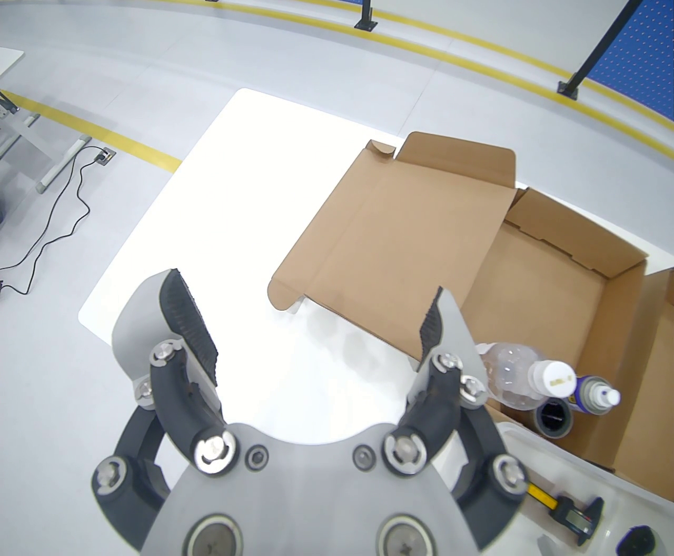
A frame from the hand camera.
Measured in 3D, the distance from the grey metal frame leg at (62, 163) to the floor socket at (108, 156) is 35.3 cm.
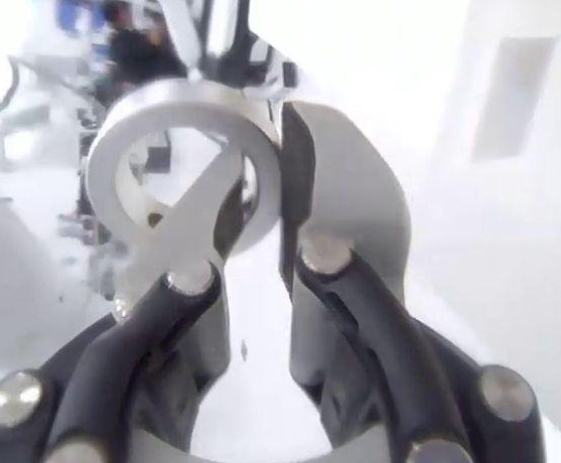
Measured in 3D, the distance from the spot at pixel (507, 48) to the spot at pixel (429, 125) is 18.7 cm.
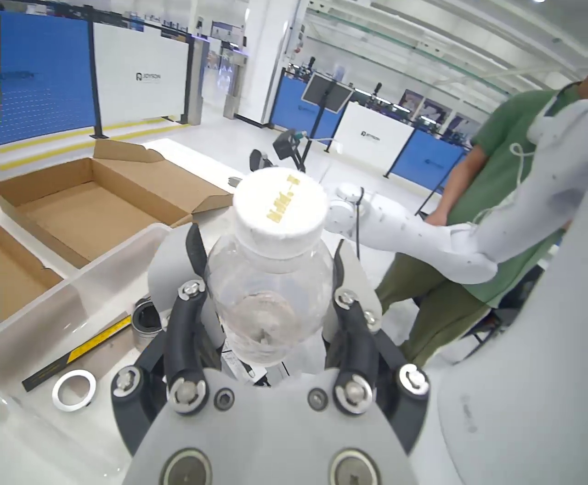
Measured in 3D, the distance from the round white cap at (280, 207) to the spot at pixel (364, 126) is 488.2 cm.
